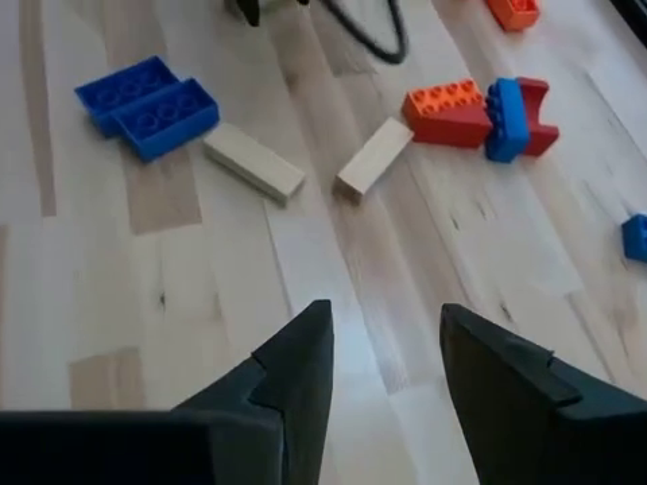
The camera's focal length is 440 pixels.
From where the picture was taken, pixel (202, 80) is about 36.1 cm away.
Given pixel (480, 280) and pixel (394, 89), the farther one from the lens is pixel (394, 89).
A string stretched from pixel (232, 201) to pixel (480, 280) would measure 18.8 cm.
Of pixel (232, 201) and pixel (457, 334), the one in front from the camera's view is pixel (457, 334).
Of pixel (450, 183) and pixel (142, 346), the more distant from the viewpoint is pixel (450, 183).
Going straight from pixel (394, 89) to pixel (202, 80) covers 16.2 cm.
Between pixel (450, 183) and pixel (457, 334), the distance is 27.6 cm.
